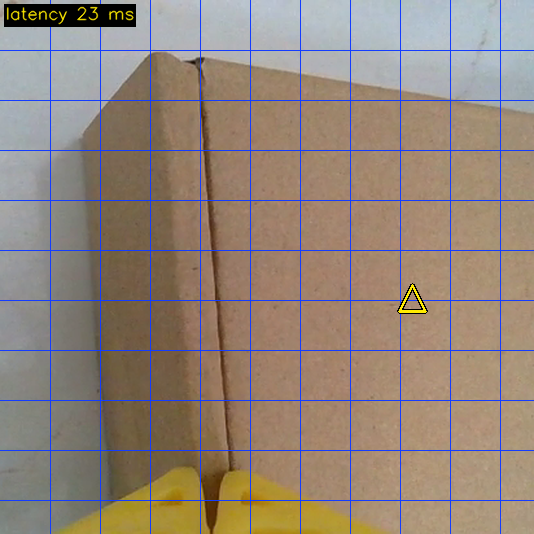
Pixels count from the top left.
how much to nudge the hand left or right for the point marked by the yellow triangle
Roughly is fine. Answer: Around 0.05 m right.
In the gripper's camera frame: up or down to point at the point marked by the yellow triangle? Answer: Up from the camera's view.
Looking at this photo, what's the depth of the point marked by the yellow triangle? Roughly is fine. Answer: Maybe 0.12 m.
